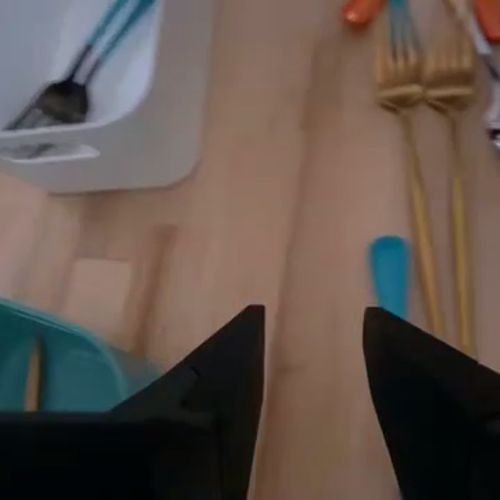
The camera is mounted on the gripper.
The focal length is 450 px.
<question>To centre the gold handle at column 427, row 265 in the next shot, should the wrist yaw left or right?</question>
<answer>right</answer>
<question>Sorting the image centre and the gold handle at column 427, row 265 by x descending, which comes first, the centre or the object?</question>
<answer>the object</answer>
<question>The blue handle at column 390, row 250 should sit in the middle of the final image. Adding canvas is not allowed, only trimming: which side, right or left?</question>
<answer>left</answer>
